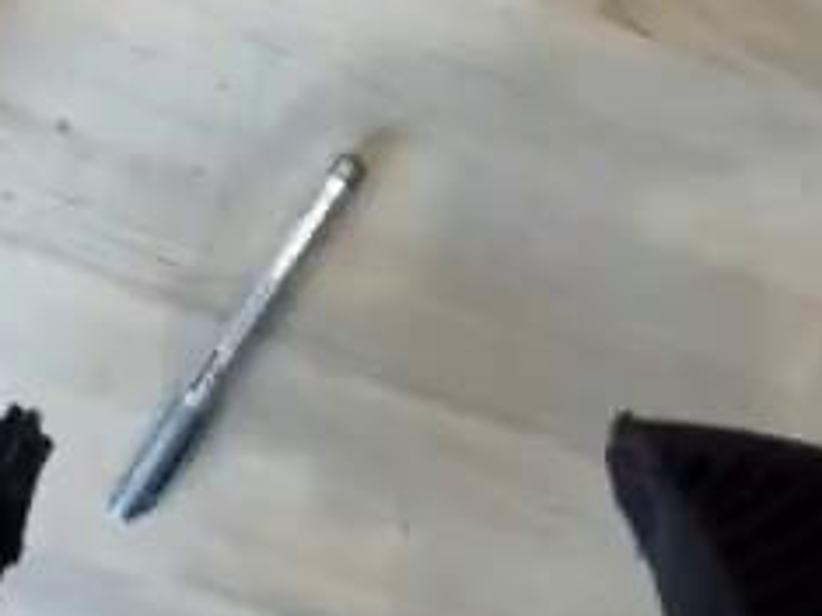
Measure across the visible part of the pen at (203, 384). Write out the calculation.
True span: about 14.4 cm
Opposite edges: (121, 515), (350, 154)
Apparent span = sqrt((350 - 121)^2 + (515 - 154)^2) = 428 px
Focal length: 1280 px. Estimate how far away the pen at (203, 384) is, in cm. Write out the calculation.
Distance from the camera = focal length * true span / apparent span = 1280 * 14.4 / 428 = 43.1 cm
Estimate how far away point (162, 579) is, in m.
0.446
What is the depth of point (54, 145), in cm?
41.6
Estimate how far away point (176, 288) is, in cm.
42.6
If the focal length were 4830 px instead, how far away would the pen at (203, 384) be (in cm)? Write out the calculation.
Distance from the camera = focal length * true span / apparent span = 4830 * 14.4 / 428 = 162.5 cm
